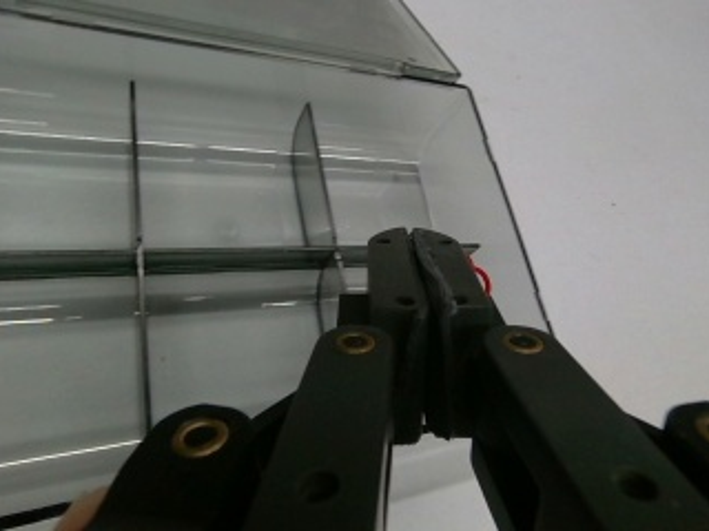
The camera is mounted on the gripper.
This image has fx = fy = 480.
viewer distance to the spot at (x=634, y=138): 12 in
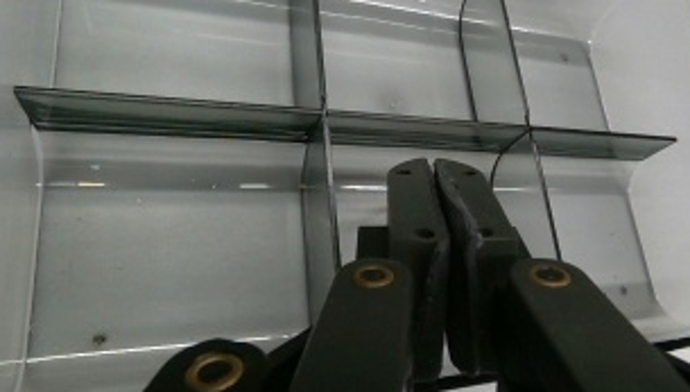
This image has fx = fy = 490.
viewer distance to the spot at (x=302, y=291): 5 in
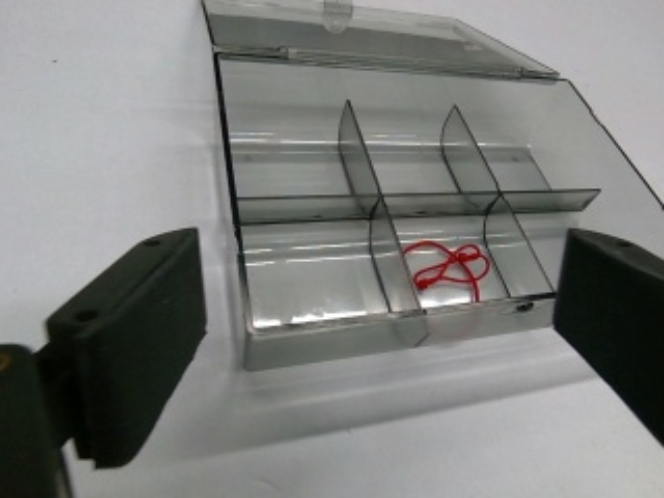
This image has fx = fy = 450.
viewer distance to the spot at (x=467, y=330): 6 in
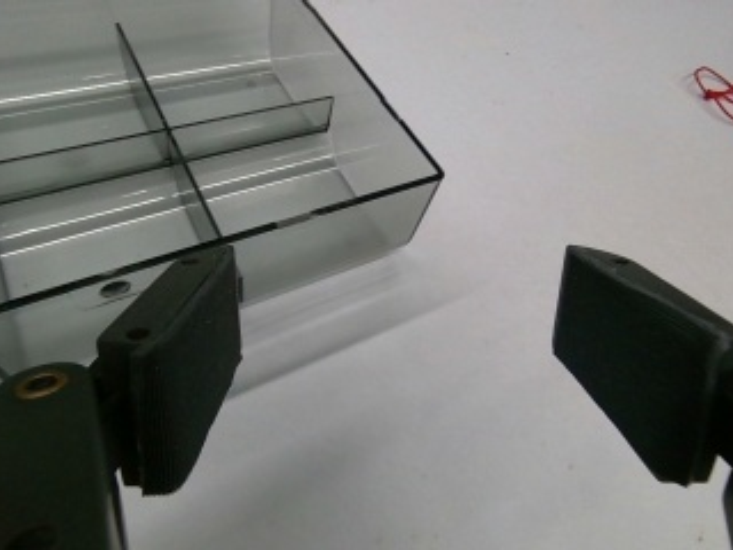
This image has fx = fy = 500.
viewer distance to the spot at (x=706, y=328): 3 in
